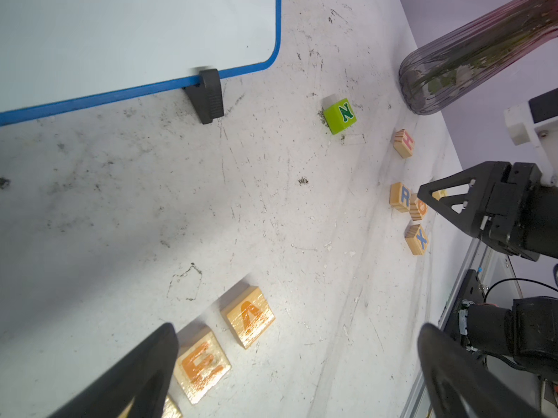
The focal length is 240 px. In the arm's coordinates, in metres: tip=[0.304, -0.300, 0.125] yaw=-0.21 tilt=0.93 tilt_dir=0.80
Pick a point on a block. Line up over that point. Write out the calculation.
Block: pixel (248, 315)
Going straight down, the gripper lands at: (217, 307)
Gap right in the image ≈ 0.019 m
Gap up in the image ≈ -0.005 m
Image right, in the arm's axes = (cos(yaw), sin(yaw)) = (cos(-0.21), sin(-0.21)) = (0.978, -0.208)
Image up, in the arm's axes = (-sin(yaw), cos(yaw)) = (0.208, 0.978)
Move = gap right · image right + gap up · image up = 0.019 · (0.978, -0.208) + (-0.005) · (0.208, 0.978) = (0.018, -0.009) m
New position = tip + move = (0.304, -0.300) + (0.018, -0.009) = (0.322, -0.309) m
Length of the move = √(0.018² + (-0.009)²) = 0.02012 m
Lined up to begin with (within 0.02 m)? 0.02012 ≥ 0.02, so no
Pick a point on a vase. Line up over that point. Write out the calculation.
Vase: pixel (459, 60)
Going straight down, the gripper lands at: (217, 307)
Gap right in the image ≈ 0.294 m
Gap up in the image ≈ 0.304 m
Image right, in the arm's axes = (cos(yaw), sin(yaw)) = (cos(-0.21), sin(-0.21)) = (0.978, -0.208)
Image up, in the arm's axes = (-sin(yaw), cos(yaw)) = (0.208, 0.978)
Move = gap right · image right + gap up · image up = 0.294 · (0.978, -0.208) + 0.304 · (0.208, 0.978) = (0.351, 0.236) m
New position = tip + move = (0.304, -0.300) + (0.351, 0.236) = (0.655, -0.064) m
Length of the move = √(0.351² + 0.236²) = 0.423 m
Lined up to begin with (within 0.02 m)? 0.423 ≥ 0.02, so no
